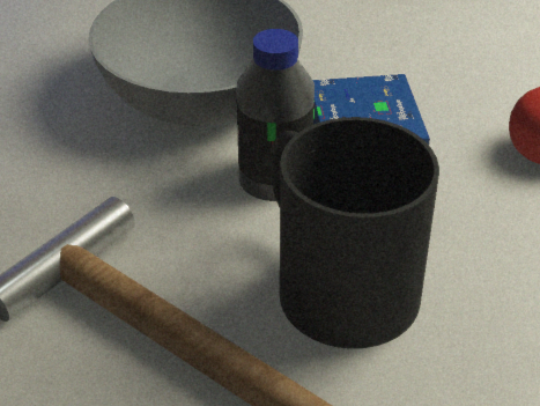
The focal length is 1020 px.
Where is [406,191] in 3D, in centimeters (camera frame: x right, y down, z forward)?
(8.6, -0.7, 64.0)

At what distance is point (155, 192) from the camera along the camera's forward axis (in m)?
0.741

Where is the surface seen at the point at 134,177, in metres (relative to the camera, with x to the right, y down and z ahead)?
(-0.100, -0.019, 0.754)

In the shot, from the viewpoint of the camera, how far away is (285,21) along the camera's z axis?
32.46 inches

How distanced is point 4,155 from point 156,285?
186 millimetres

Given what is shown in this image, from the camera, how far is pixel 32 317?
2.130 feet

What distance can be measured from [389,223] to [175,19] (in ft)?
1.210

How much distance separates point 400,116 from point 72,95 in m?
0.268

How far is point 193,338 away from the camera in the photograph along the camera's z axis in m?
0.603

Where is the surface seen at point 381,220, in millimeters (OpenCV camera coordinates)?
(61, 10, 560)

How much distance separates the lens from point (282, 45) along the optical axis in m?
0.672

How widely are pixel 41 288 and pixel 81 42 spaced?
312mm

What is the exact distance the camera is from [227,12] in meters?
0.859

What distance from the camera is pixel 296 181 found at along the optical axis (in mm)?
631

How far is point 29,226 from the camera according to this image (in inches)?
28.10

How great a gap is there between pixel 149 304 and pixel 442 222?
22.1 centimetres

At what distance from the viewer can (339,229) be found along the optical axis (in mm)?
566
